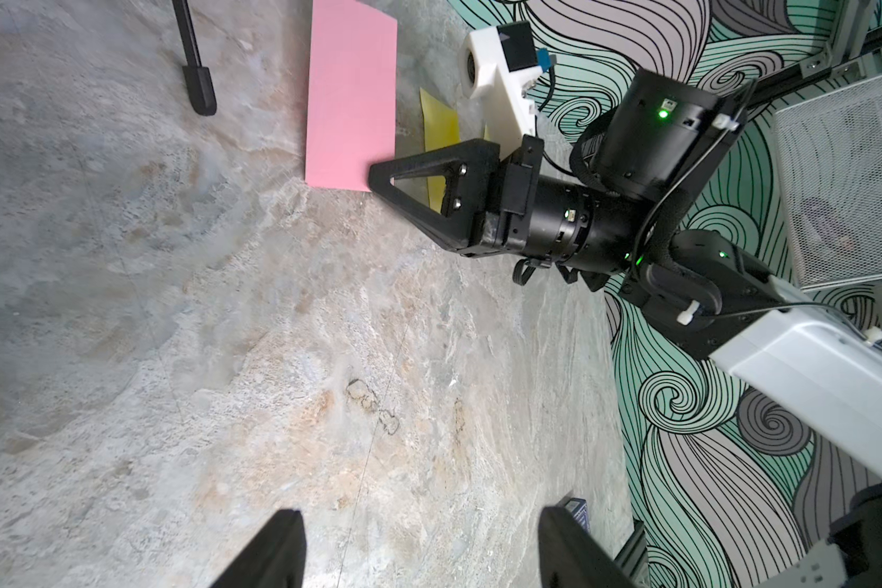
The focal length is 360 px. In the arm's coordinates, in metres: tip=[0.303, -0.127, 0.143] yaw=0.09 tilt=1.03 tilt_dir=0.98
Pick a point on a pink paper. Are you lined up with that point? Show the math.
Pink paper: at (351, 82)
Spot straight below the gripper: (230, 476)
Error right in the picture ≈ 0.041 m
Error up in the picture ≈ 0.252 m
Picture right, in the arm's axes = (cos(yaw), sin(yaw)) = (cos(0.09), sin(0.09)) = (0.996, 0.090)
Picture up, in the arm's axes = (-sin(yaw), cos(yaw)) = (-0.090, 0.996)
Move = error right · picture right + error up · picture up = 0.041 · (0.996, 0.090) + 0.252 · (-0.090, 0.996) = (0.018, 0.255) m
Target = tip + move = (0.303, -0.127) + (0.018, 0.255) = (0.321, 0.128) m
Length of the move = √(0.018² + 0.255²) = 0.256 m
Lined up (within 0.02 m)? 0.256 ≥ 0.02, so no
